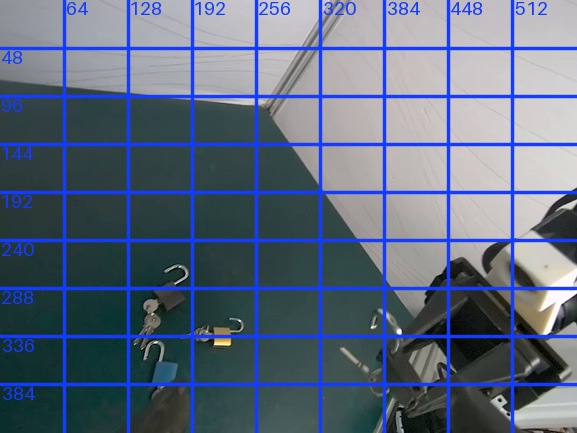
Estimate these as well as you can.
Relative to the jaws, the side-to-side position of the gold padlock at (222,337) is 12.8 cm left.
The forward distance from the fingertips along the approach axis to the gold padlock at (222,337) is 24.6 cm.
